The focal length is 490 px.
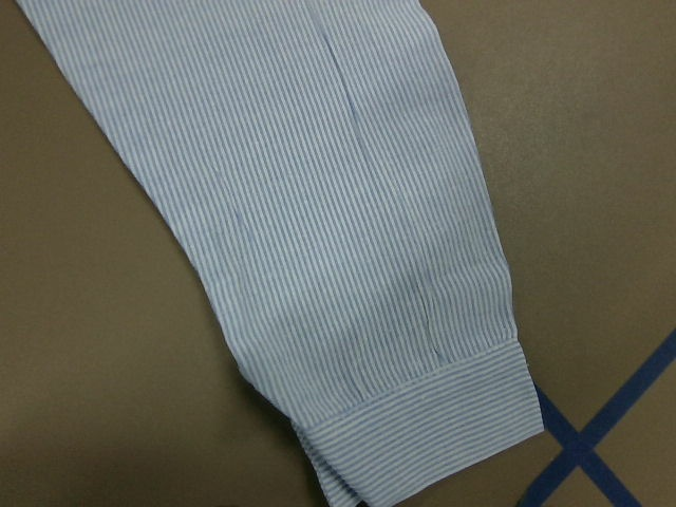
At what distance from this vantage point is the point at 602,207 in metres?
0.24

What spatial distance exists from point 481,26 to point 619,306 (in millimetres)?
151

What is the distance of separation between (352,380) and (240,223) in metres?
0.08

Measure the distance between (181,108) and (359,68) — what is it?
0.273ft

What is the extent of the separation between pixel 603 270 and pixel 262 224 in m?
0.16

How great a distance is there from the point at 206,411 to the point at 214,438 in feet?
0.04

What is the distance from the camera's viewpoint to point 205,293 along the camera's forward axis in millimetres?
207

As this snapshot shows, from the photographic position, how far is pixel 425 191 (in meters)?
0.22

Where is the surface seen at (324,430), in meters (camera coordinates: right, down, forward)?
(-0.006, 0.074, 0.201)

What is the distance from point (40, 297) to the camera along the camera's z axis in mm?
198

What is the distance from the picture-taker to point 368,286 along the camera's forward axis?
21.8 cm

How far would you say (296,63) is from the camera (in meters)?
0.22

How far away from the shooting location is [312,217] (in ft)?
0.71

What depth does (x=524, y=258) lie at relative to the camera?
22.9cm

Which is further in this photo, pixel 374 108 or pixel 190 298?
pixel 374 108

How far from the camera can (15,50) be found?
20.8cm

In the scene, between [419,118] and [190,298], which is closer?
[190,298]

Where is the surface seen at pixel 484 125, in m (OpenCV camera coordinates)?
(0.069, -0.061, 0.234)

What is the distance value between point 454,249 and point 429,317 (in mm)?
33

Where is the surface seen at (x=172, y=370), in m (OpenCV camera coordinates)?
(-0.069, 0.049, 0.201)

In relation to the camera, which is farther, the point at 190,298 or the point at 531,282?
the point at 531,282
